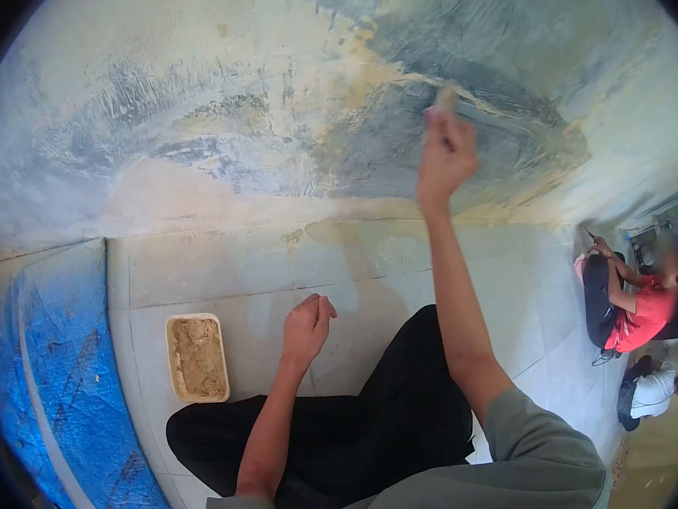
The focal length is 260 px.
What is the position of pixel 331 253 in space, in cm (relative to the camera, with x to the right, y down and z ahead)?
(-1.7, -0.2, 60.8)

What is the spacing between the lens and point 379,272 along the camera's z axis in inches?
24.23

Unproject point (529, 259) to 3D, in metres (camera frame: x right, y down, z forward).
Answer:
(0.702, 0.014, 0.775)

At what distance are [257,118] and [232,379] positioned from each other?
51.2 centimetres

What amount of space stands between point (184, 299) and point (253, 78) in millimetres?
451

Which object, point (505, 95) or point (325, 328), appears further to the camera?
point (325, 328)

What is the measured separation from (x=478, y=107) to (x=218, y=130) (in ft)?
1.193

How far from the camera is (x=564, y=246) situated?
2.859 feet

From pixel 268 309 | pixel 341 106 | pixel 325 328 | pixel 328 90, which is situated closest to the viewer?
pixel 328 90

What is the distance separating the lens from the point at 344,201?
55.1 centimetres

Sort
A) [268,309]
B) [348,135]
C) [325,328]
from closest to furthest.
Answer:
[348,135] < [325,328] < [268,309]

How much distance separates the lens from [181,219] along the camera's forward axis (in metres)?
0.479

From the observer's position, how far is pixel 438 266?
1.135ft

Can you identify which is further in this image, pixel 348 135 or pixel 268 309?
pixel 268 309

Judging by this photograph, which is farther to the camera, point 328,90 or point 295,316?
point 295,316

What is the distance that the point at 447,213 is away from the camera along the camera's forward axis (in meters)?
0.326

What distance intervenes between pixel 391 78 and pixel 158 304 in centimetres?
59.4

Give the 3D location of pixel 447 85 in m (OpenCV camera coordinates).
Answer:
(0.132, -0.211, 0.254)

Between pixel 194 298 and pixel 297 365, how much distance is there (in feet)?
0.905

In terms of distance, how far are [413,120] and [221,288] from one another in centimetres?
47.9

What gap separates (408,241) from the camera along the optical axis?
26.44 inches

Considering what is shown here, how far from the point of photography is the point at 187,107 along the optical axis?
23.5 cm

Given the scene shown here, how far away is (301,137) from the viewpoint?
33.9cm
